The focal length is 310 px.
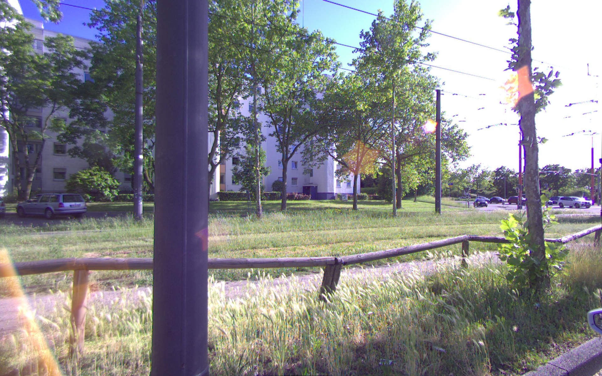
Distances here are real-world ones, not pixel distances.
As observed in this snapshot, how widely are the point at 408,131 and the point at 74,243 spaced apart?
3230 cm

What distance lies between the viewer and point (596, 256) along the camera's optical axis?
5889mm

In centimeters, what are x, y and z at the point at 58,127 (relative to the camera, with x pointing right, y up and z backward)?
(-2322, 570, -2931)

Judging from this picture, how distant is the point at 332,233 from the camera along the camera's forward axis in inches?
396

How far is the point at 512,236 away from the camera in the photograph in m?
4.41

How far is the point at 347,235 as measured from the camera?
9.90 metres

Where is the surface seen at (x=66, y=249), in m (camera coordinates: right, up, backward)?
(-5.06, -1.21, -6.58)

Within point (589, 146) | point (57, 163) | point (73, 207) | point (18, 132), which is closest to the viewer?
point (73, 207)

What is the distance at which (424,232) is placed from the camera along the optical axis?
35.3 feet

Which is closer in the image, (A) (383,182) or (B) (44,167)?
(B) (44,167)

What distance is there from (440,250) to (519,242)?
10.3 ft

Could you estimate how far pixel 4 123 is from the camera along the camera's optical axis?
995 inches

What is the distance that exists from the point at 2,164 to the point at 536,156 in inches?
1598

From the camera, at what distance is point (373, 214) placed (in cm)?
1528

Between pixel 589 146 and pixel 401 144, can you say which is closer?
pixel 401 144

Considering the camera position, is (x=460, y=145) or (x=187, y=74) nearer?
(x=187, y=74)

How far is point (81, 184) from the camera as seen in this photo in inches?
1254

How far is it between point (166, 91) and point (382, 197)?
52259mm

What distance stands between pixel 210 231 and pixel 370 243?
216 inches

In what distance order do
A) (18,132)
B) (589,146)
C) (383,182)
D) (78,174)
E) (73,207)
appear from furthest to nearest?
(589,146) > (383,182) > (78,174) > (18,132) > (73,207)

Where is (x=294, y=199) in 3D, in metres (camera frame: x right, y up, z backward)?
(-1.20, -1.13, -41.13)

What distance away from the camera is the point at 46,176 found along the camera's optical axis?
3420 centimetres

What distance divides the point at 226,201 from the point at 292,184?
20570 millimetres
